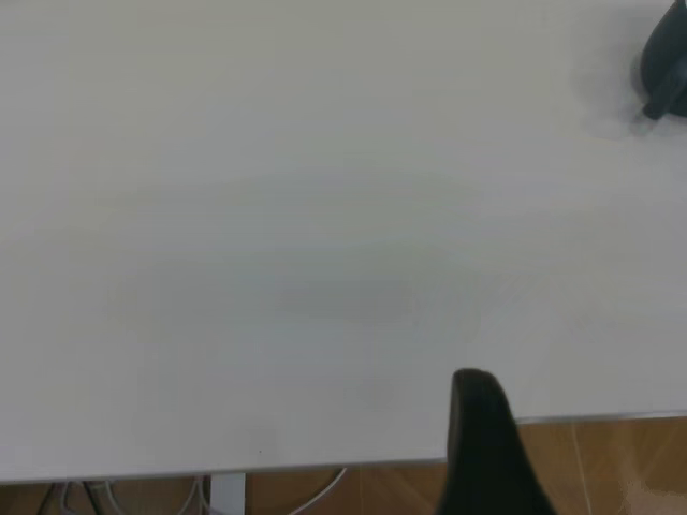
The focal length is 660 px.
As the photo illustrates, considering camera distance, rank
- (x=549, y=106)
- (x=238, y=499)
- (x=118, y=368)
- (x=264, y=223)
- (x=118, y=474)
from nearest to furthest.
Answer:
(x=118, y=474) → (x=118, y=368) → (x=264, y=223) → (x=549, y=106) → (x=238, y=499)

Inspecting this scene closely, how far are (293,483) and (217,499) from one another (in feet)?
0.438

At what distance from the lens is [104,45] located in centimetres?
60.0

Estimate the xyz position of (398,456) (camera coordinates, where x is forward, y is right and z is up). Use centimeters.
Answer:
(43.7, 3.2, -12.7)

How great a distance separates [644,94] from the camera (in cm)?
57.6

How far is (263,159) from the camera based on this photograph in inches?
21.44

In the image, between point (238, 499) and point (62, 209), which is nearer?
point (62, 209)

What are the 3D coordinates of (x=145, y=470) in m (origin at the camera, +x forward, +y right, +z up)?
(0.436, -0.135, -0.135)

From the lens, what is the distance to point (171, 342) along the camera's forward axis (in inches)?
18.62

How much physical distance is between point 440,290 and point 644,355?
0.489ft

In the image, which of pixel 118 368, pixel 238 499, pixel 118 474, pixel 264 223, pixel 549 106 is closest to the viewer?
pixel 118 474

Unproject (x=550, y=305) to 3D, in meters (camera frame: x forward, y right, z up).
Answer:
(0.486, 0.147, -0.029)

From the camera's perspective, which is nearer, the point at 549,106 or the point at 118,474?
the point at 118,474

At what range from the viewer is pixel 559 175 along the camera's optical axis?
53.8cm

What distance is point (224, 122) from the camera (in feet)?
1.843

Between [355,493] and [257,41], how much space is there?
83.8 cm

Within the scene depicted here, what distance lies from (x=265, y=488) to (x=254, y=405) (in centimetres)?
78.4

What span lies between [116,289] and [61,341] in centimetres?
5.2

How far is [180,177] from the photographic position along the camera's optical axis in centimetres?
53.6

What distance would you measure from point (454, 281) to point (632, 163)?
0.187 m

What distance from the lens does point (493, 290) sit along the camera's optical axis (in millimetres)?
491

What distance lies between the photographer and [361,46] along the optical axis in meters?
0.601
